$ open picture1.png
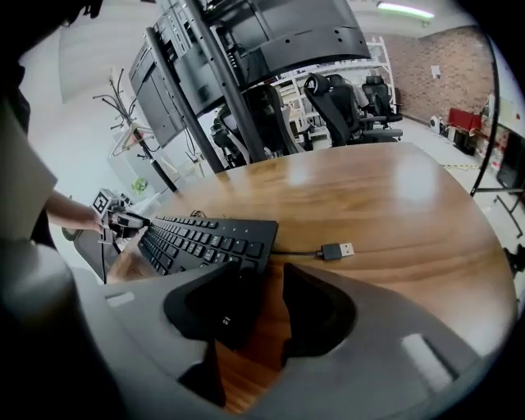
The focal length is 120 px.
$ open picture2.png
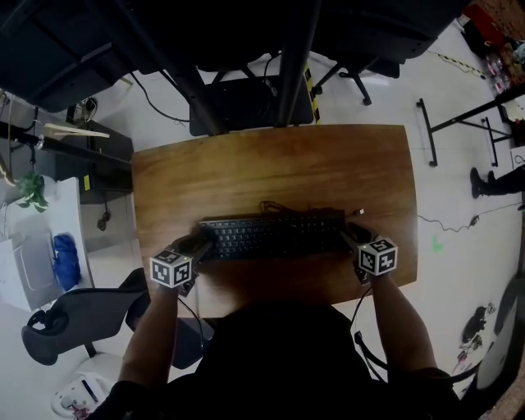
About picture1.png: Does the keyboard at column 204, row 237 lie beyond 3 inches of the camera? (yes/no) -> Yes
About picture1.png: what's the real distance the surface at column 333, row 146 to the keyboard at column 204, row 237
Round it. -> The distance is about 42 inches.
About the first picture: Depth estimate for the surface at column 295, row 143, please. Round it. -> The surface at column 295, row 143 sits about 34 inches away.
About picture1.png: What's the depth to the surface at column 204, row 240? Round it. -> It's about 5 inches away.
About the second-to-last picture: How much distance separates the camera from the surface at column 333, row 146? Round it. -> The camera is 33 inches from the surface at column 333, row 146.
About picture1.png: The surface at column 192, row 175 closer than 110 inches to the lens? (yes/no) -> Yes
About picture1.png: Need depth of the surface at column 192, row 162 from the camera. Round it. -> Estimated at 64 inches.
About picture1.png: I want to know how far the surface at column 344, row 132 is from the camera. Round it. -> Approximately 30 inches.
